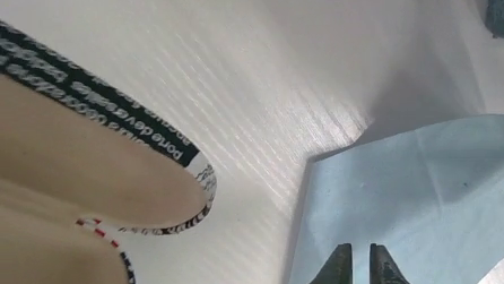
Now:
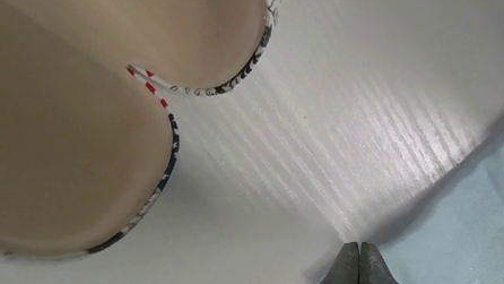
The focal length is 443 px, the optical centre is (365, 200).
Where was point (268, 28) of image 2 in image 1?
[208, 207]
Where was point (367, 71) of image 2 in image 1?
[289, 174]
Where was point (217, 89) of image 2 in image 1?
[163, 231]
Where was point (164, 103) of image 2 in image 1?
[114, 244]
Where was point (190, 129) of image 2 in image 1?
[138, 249]
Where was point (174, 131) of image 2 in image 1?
[128, 268]
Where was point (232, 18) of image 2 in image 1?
[175, 200]
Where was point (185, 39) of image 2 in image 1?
[130, 200]
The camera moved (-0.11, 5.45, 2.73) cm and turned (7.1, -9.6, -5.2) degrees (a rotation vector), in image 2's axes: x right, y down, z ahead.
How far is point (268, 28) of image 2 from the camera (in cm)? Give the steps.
In image 1: (208, 207)
Lens distortion: small
Corrected for the turn = (208, 207) rotated by (-7.1, 9.6, 5.2) degrees = (284, 250)
Parallax in y = 250 − 28 = 222 px
Pixels from centre = 250 − 200 = 50 px
Depth = (focal length × move down − pixels from centre × move ahead) ÷ parallax = (443 × 5.45 − 50 × 2.73) ÷ 222 = (2414.35 − 136.5) ÷ 222 = 2277.85 ÷ 222 = 10.3 cm
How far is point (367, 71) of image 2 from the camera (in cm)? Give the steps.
In image 1: (289, 174)
Lens distortion: small
Corrected for the turn = (289, 174) rotated by (-7.1, 9.6, 5.2) degrees = (364, 226)
Parallax in y = 226 − 71 = 155 px
Pixels from centre = 226 − 200 = 26 px
Depth = (focal length × move down − pixels from centre × move ahead) ÷ parallax = (443 × 5.45 − 26 × 2.73) ÷ 155 = (2414.35 − 70.98) ÷ 155 = 2343.37 ÷ 155 = 15.1 cm
